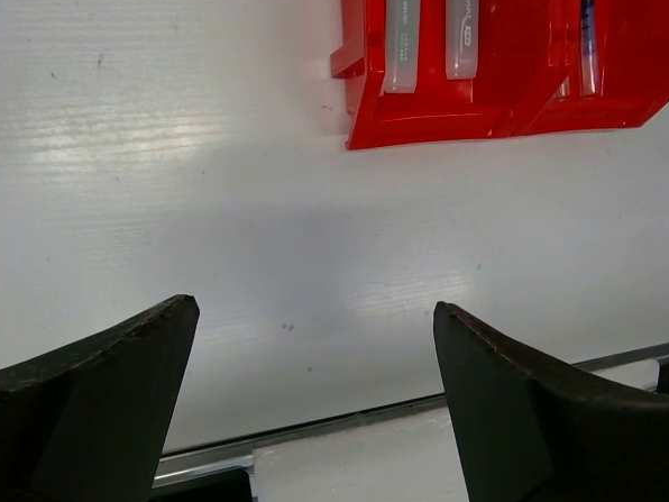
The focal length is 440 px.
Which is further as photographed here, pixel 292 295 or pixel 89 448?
pixel 292 295

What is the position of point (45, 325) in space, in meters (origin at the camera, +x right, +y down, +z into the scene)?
(-0.190, 0.049, 0.284)

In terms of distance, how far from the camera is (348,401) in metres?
0.357

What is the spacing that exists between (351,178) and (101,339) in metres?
0.241

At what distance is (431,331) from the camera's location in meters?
0.365

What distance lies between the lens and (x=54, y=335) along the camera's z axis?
28.7 cm

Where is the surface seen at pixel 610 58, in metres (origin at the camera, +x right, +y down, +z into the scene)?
(0.217, -0.151, 0.349)

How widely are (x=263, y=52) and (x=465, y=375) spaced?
9.89 inches

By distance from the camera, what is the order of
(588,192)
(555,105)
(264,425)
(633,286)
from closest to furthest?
(555,105)
(264,425)
(588,192)
(633,286)

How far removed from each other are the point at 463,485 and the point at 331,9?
412 mm

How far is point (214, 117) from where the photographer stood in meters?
0.288

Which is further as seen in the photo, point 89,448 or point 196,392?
point 196,392

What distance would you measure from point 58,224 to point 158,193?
0.064 m

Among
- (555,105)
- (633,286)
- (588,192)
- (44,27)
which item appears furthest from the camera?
(633,286)

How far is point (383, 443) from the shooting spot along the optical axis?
368 mm

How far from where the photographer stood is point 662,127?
15.30 inches

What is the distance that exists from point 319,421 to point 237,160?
215mm

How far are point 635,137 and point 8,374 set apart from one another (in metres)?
0.459

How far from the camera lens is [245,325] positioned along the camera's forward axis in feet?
1.052

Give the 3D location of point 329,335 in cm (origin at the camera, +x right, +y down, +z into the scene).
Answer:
(-0.4, 6.5, 34.0)

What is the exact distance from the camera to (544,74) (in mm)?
267

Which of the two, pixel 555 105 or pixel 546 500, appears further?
pixel 555 105

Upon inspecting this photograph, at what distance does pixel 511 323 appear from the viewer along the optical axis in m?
0.386
